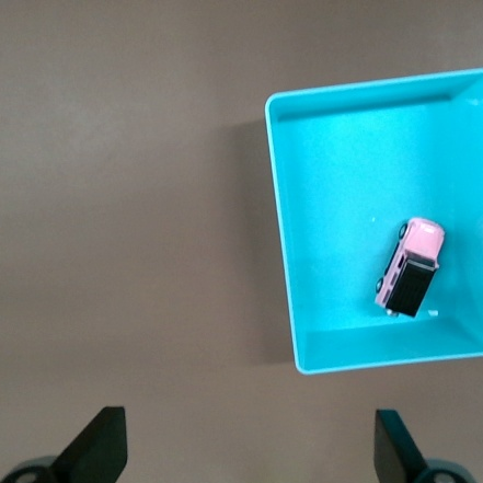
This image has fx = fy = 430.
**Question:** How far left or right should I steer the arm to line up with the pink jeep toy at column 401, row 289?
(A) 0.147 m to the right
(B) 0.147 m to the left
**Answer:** A

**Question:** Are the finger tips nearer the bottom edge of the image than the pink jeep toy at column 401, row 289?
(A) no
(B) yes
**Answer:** B

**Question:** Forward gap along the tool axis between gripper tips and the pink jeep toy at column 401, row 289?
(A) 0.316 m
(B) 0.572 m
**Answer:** A

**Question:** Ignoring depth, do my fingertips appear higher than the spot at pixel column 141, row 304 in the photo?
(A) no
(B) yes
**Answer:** A

